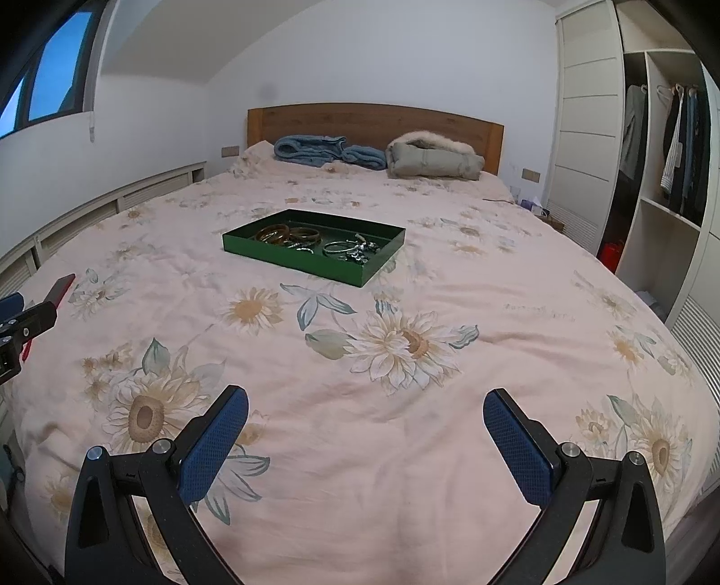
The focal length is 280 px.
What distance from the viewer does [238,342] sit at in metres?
0.283

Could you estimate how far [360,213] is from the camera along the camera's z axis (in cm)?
73.2

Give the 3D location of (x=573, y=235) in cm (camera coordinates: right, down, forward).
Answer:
(142.2, -49.2, 147.3)

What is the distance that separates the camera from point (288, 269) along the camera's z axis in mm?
433

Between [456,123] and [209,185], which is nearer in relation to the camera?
[209,185]

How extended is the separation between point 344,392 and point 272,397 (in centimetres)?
6.6

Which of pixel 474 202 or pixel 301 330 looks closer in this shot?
pixel 301 330

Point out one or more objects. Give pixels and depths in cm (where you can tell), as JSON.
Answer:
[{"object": "green tray", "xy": [288, 259], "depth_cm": 43.2}, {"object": "silver bangle", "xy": [341, 246]}]

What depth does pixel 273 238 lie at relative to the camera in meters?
0.535

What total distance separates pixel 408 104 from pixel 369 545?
2128mm

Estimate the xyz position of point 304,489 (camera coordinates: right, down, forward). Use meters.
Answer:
(-0.045, 0.132, 0.166)

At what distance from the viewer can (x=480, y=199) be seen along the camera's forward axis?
3.992ft

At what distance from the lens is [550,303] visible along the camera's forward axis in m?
0.395

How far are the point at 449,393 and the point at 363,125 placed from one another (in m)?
1.912

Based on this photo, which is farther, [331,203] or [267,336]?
[331,203]

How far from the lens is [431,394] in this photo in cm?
24.4

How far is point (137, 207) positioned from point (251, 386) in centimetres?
104.9

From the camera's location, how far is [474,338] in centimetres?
31.3
